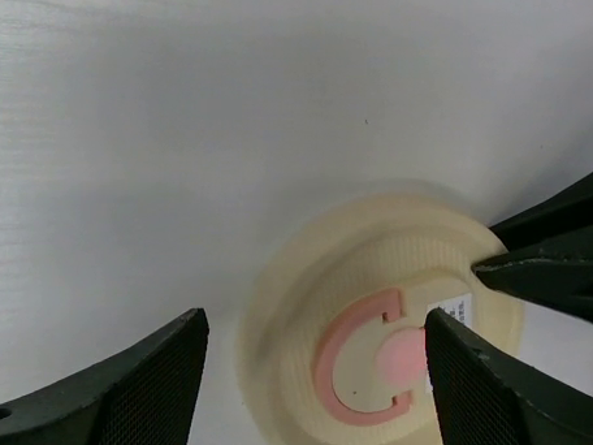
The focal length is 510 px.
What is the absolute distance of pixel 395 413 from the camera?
0.645ft

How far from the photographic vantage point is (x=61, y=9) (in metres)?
0.14

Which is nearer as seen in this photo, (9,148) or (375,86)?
(9,148)

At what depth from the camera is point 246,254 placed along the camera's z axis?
0.564 feet

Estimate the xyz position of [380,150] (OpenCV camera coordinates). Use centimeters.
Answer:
(2.9, -2.5, 17.9)

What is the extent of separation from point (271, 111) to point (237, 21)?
0.090 ft

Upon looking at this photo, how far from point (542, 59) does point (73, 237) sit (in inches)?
6.96

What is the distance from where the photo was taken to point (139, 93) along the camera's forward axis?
0.15 m

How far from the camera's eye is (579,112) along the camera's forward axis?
205mm

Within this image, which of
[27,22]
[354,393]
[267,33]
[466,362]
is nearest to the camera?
[466,362]

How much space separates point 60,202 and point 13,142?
0.77 inches

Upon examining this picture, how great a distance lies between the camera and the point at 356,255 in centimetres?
17.0

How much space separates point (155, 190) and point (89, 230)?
2.3 cm

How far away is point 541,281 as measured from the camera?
175 mm

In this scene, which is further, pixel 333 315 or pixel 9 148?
pixel 333 315

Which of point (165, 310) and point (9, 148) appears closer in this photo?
point (9, 148)

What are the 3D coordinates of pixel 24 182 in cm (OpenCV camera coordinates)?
(-7.5, -1.1, 14.5)

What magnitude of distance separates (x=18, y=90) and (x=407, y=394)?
16.6 centimetres

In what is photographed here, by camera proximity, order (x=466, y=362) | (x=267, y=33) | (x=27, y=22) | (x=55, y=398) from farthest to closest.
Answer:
(x=267, y=33) > (x=27, y=22) > (x=466, y=362) > (x=55, y=398)

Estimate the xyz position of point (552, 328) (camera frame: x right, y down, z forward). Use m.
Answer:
(0.124, 0.051, 0.237)

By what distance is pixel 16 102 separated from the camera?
0.14 m

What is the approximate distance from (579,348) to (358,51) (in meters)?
0.19

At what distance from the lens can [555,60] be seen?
193 millimetres
